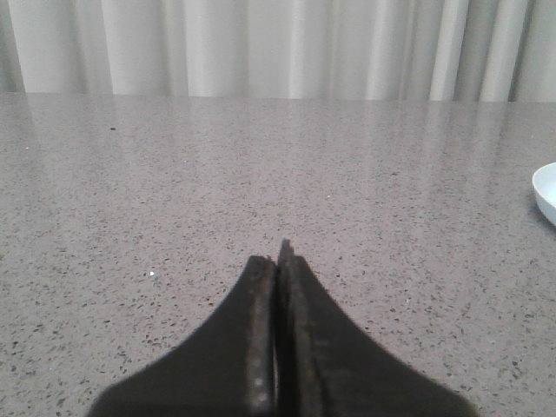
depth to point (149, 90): 75.6 centimetres
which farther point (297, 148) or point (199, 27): Point (199, 27)
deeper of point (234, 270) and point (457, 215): Point (457, 215)
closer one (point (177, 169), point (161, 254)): Point (161, 254)
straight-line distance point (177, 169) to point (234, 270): 18.7 centimetres
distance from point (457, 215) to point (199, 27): 53.2 centimetres
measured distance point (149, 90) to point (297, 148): 38.8 centimetres
